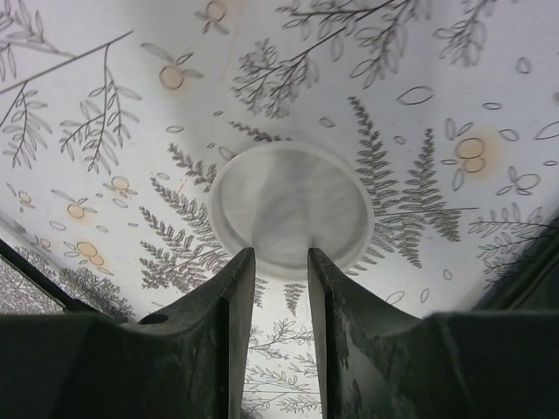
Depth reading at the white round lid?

13.9 cm

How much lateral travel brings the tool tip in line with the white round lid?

right: 0.3 cm

